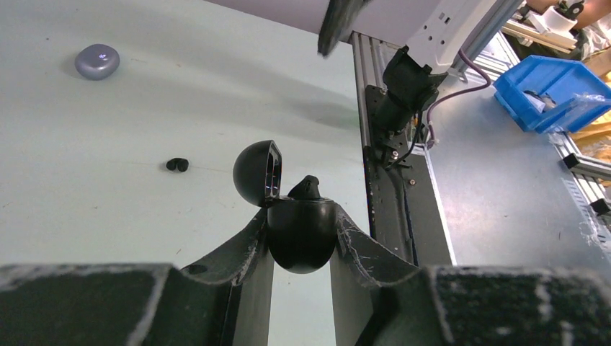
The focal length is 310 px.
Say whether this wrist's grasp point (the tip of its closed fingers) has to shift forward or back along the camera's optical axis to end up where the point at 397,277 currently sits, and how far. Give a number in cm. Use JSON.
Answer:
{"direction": "back", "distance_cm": 7.9}

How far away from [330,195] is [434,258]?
0.172m

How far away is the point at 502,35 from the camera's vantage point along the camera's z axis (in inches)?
42.65

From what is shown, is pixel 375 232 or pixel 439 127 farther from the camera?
pixel 439 127

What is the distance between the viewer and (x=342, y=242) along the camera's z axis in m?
0.099

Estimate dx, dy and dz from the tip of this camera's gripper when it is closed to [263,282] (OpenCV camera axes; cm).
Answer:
(-1.1, 1.3, -5.8)

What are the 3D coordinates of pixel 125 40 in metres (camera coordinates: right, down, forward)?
(-0.309, -0.226, 0.521)

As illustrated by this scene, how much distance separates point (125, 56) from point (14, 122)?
7.29 inches

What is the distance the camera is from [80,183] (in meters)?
0.361

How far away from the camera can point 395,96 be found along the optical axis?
51.7 centimetres

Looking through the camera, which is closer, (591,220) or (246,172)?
(246,172)

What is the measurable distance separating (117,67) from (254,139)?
23.7cm

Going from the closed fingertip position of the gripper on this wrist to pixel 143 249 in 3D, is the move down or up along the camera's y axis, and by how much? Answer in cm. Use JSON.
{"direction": "down", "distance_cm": 6.5}

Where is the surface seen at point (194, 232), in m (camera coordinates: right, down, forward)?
(-0.135, 0.070, 0.368)

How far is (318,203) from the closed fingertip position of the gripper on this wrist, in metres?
0.036

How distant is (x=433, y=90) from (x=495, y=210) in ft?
0.803

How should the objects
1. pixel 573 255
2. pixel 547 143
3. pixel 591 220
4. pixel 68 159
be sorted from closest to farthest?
pixel 68 159 → pixel 573 255 → pixel 591 220 → pixel 547 143

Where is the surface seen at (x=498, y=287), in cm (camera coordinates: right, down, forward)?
(2.0, 1.2, 3.2)

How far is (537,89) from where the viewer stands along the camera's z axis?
0.816m

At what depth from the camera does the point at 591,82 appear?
2.499ft

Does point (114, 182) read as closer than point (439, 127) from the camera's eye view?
Yes

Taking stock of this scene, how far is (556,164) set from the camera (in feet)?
2.239

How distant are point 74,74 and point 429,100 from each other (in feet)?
1.749

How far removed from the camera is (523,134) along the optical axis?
71.6cm

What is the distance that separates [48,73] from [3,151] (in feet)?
0.468

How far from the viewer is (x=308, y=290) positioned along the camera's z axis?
1.204ft

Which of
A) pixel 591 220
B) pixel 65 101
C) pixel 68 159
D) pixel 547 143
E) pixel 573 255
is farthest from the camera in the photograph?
pixel 547 143
